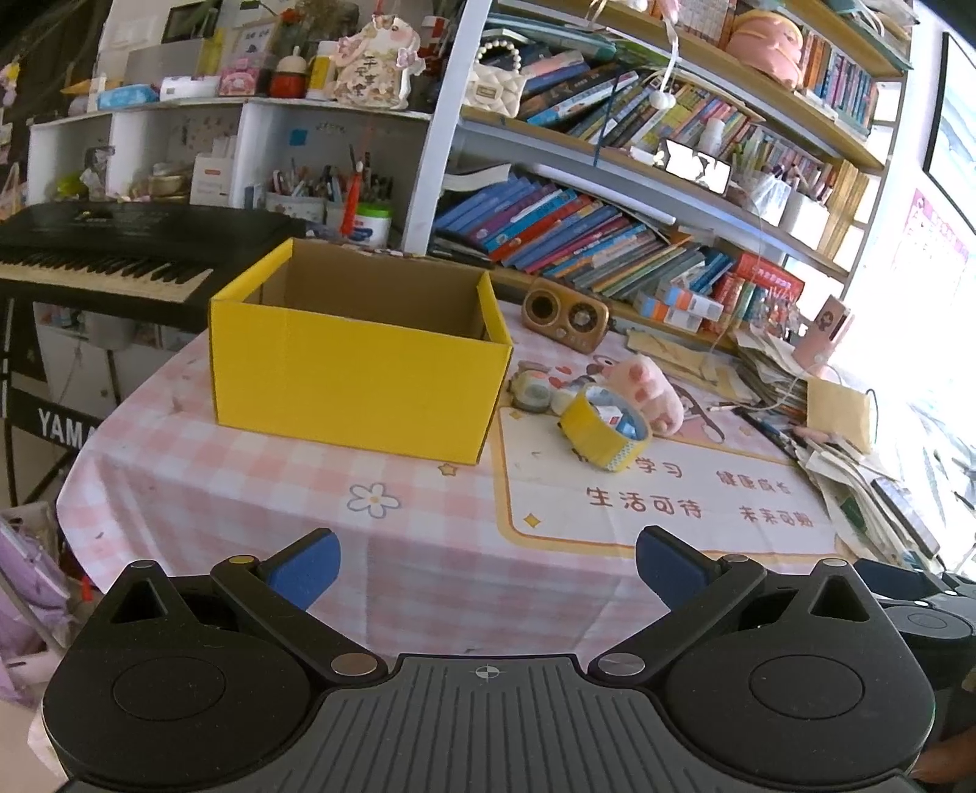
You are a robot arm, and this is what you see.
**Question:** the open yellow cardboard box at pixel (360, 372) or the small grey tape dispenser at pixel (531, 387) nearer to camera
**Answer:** the open yellow cardboard box

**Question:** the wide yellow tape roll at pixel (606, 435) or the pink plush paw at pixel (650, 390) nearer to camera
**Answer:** the wide yellow tape roll

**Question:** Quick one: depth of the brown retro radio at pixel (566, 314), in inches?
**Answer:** 27.1 inches

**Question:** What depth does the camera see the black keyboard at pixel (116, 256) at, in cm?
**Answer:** 55.9 centimeters

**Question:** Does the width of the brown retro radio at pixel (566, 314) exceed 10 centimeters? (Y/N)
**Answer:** N

